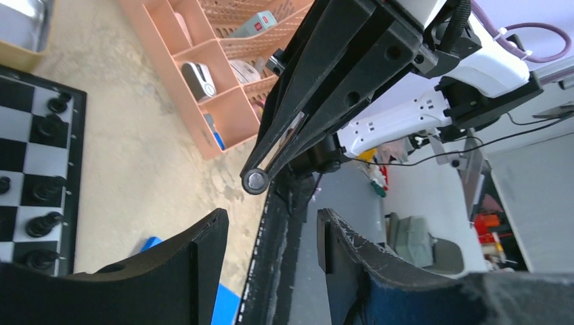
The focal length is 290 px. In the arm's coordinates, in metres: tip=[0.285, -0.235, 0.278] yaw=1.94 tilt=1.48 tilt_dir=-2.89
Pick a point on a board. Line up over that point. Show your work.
Board: pixel (40, 140)
Spot straight below the gripper: (73, 283)
Error right in the image ≈ -0.083 m
Error up in the image ≈ 0.119 m
Image right, in the arm's axes = (cos(yaw), sin(yaw)) = (cos(1.94), sin(1.94)) = (-0.361, 0.933)
Image up, in the arm's axes = (-sin(yaw), cos(yaw)) = (-0.933, -0.361)
Move = error right × image right + error up × image up = -0.083 × (-0.361, 0.933) + 0.119 × (-0.933, -0.361) = (-0.081, -0.120) m
New position = tip + move = (0.285, -0.235) + (-0.081, -0.120) = (0.204, -0.355) m
Distance to move = √((-0.081)² + (-0.120)²) = 0.145 m
Lined up already (within 0.02 m)? 0.145 ≥ 0.02, so no
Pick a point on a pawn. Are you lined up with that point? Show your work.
Pawn: pixel (40, 225)
Spot straight below the gripper: (73, 283)
Error right in the image ≈ -0.051 m
Error up in the image ≈ 0.039 m
Image right, in the arm's axes = (cos(yaw), sin(yaw)) = (cos(1.94), sin(1.94)) = (-0.361, 0.933)
Image up, in the arm's axes = (-sin(yaw), cos(yaw)) = (-0.933, -0.361)
Move = error right × image right + error up × image up = -0.051 × (-0.361, 0.933) + 0.039 × (-0.933, -0.361) = (-0.018, -0.062) m
New position = tip + move = (0.285, -0.235) + (-0.018, -0.062) = (0.267, -0.297) m
Distance to move = √((-0.018)² + (-0.062)²) = 0.065 m
Lined up (within 0.02 m)? 0.065 ≥ 0.02, so no
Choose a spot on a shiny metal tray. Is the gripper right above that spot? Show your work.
Shiny metal tray: pixel (26, 25)
Spot straight below the gripper: (73, 283)
Error right in the image ≈ -0.146 m
Error up in the image ≈ 0.247 m
Image right, in the arm's axes = (cos(yaw), sin(yaw)) = (cos(1.94), sin(1.94)) = (-0.361, 0.933)
Image up, in the arm's axes = (-sin(yaw), cos(yaw)) = (-0.933, -0.361)
Move = error right × image right + error up × image up = -0.146 × (-0.361, 0.933) + 0.247 × (-0.933, -0.361) = (-0.178, -0.225) m
New position = tip + move = (0.285, -0.235) + (-0.178, -0.225) = (0.107, -0.460) m
Distance to move = √((-0.178)² + (-0.225)²) = 0.287 m
Lined up (within 0.02 m)? 0.287 ≥ 0.02, so no
